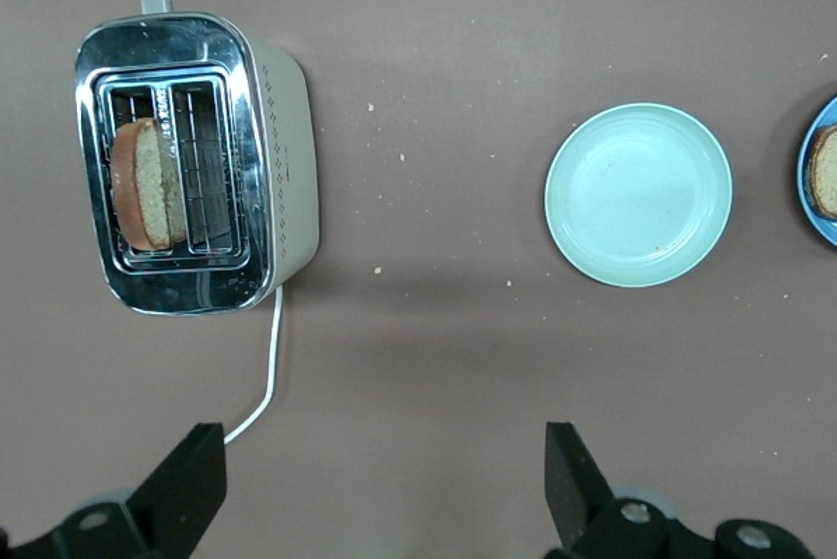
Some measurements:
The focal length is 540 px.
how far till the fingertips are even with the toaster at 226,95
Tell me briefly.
Roughly 10.9 inches ahead of the tips.
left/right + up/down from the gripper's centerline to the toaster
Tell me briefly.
Shift it 5.7 inches left and 5.7 inches up.
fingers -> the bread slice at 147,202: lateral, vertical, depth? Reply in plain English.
7.9 inches left, 2.4 inches up and 10.1 inches forward, relative to the hand.
